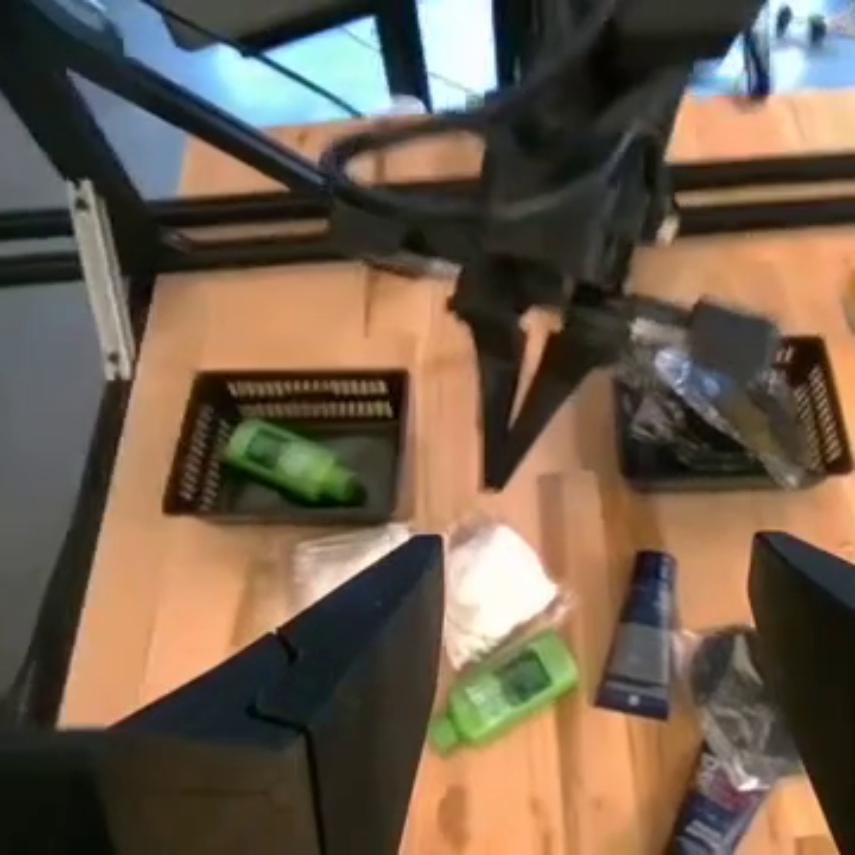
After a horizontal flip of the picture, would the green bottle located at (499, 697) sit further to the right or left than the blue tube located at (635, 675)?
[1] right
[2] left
1
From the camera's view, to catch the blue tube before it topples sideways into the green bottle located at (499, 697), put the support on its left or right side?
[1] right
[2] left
2
